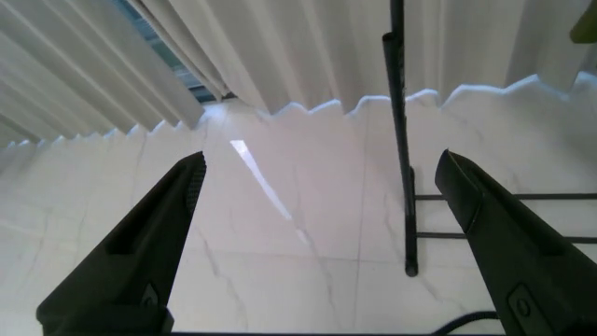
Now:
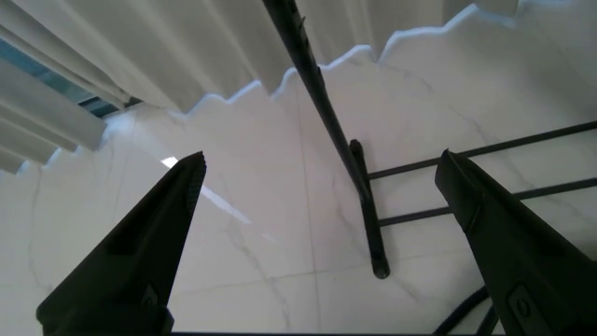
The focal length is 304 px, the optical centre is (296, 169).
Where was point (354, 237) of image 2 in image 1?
[395, 241]
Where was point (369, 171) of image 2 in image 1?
[417, 193]
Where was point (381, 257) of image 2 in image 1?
[414, 260]
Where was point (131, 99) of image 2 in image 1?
[229, 94]
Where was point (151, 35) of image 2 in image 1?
[266, 51]
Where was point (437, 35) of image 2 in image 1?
[498, 94]
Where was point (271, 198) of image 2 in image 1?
[332, 197]
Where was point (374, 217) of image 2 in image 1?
[414, 229]
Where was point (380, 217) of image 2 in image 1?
[418, 230]
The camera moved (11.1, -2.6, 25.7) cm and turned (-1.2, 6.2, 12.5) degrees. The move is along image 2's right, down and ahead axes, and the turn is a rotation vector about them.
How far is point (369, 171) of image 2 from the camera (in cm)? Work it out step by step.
In image 1: (417, 193)
Lens distortion: small
Without the rotation = (417, 193) rotated by (1.2, -6.2, -12.5) degrees = (382, 164)
Parallax in x = 382 − 369 = 13 px
Pixels from centre = 382 − 296 = 86 px
Depth = (focal length × move right − pixels from centre × move ahead) / parallax = (304 × 11.1 − 86 × 25.7) / 13 = (3374.4 − 2210.2) / 13 = 1164.2 / 13 = 89.6 cm
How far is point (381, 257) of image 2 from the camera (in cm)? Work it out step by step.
In image 1: (414, 260)
Lens distortion: small
Without the rotation = (414, 260) rotated by (1.2, -6.2, -12.5) degrees = (393, 227)
Parallax in y = 227 − 257 = -30 px
Pixels from centre = 227 − 169 = 58 px
Depth = (focal length × move down − pixels from centre × move ahead) / parallax = (304 × (-2.6) − 58 × 25.7) / (-30) = (-790.4 − 1490.6) / (-30) = -2281 / (-30) = 76.0 cm
